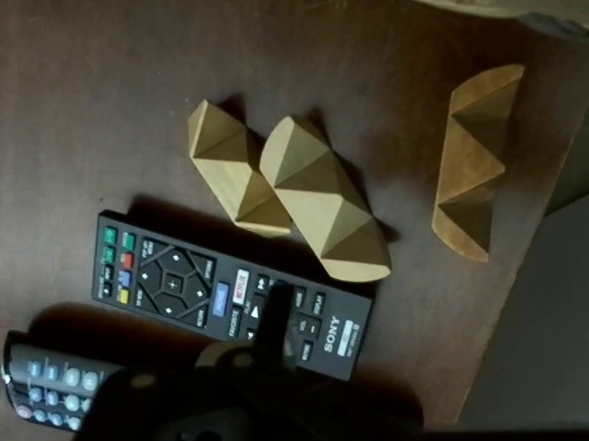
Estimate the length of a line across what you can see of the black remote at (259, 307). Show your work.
True size ≈ 12.8 cm
Edge pixels: (95, 253), (362, 341)
Apparent size = √((362 - 95)² + (341 - 253)²) = 281 px
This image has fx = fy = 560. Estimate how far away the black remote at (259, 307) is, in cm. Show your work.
Distance = focal length · true size / apparent size = 560 · 12.8 / 281 = 25.5 cm
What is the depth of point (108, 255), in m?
0.254
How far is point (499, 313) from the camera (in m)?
0.252
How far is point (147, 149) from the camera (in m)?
0.255
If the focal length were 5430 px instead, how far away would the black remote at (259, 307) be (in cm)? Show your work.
Distance = focal length · true size / apparent size = 5430 · 12.8 / 281 = 247.3 cm
